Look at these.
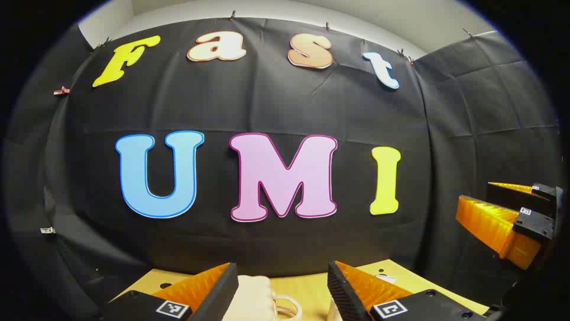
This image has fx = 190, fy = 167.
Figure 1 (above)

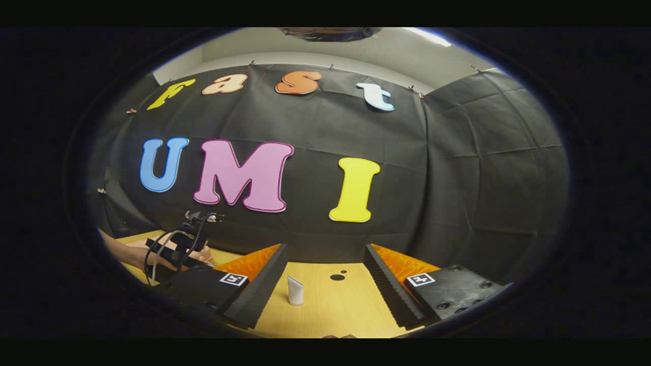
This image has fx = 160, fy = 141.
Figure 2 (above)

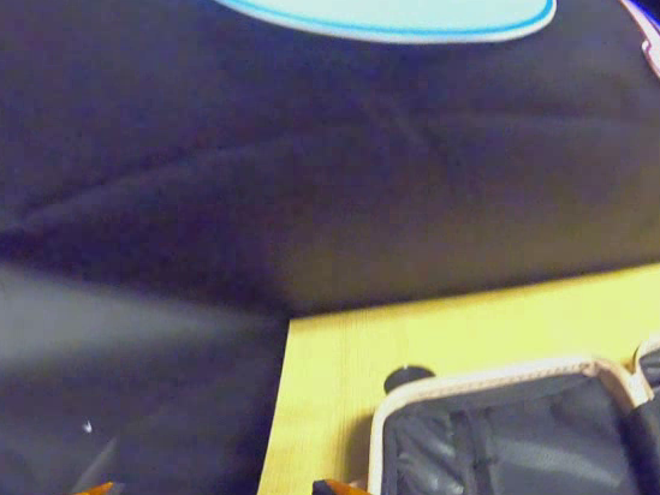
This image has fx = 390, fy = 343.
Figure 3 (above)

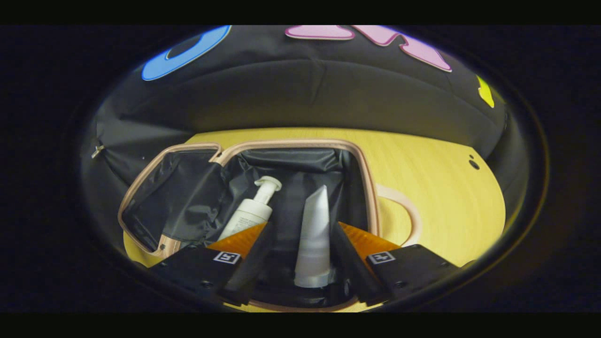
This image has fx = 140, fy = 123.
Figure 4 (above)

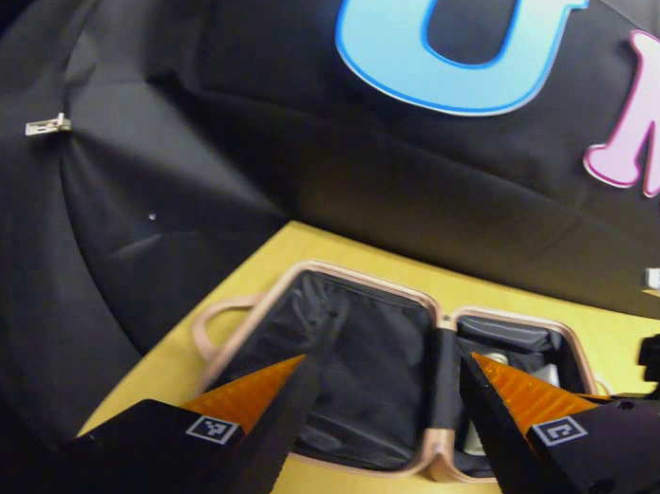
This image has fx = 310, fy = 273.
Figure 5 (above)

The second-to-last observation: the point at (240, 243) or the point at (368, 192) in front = the point at (240, 243)
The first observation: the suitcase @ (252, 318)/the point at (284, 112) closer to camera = the suitcase @ (252, 318)
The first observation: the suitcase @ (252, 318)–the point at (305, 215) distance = 16.2 in
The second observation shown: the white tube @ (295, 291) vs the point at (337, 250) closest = the white tube @ (295, 291)
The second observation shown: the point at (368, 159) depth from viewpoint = 22.4 in
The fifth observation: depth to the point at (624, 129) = 9.8 in
